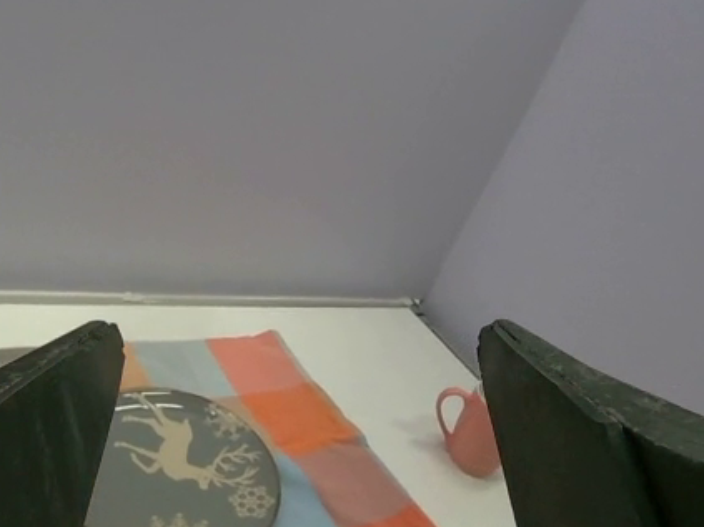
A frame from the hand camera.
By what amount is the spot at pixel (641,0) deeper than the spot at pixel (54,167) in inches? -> 7.7 in
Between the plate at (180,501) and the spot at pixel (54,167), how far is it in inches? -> 15.5 in
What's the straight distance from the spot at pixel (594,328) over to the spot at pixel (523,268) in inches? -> 6.0 in
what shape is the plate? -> the plate is round.
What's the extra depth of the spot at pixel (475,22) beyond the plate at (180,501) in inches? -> 12.3 in
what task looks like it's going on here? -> probably setting or clearing a table
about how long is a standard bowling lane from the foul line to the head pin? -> it's about 60 feet, or roughly 18 meters.
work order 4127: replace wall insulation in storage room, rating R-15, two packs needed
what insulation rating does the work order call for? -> R-15
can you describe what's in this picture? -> two dark gripper fingers over a white table with a checkered cloth, a grey plate with a reindeer design and a small reddish pitcher with a handle.
